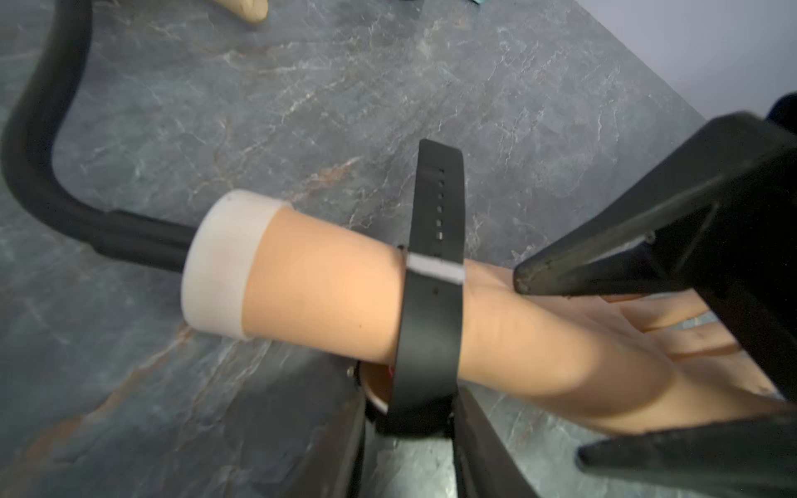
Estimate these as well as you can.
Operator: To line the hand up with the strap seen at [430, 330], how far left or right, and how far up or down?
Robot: Right by 0.8 centimeters / up by 2.8 centimeters.
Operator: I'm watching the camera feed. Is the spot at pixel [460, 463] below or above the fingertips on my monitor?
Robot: Below.
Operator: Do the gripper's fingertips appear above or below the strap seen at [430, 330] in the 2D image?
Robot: Below.
